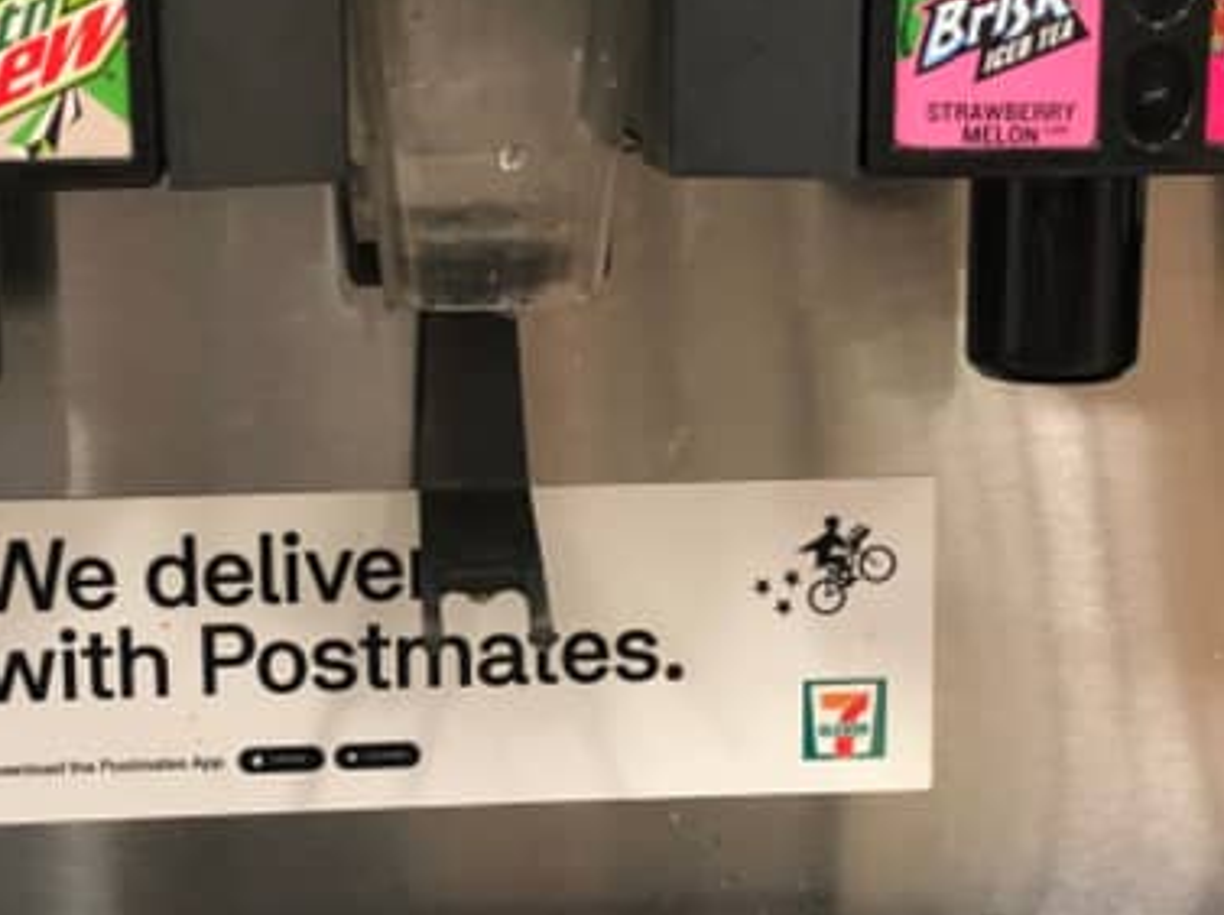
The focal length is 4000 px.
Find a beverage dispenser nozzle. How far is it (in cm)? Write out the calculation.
Pixel: (1056, 277)
Endpoints: (1040, 381), (1069, 176)
Size in the image = sqrt((1069 - 1040)^2 + (381 - 176)^2) = 207 px
Real size ≈ 5.3 cm
Depth = focal length * real size / size in the image = 4000 * 5.3 / 207 = 102.4 cm
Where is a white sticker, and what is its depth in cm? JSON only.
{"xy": [459, 715], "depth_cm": 112.5}
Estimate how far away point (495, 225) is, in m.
0.977
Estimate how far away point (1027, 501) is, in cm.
112.3
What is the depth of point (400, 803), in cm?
113.0
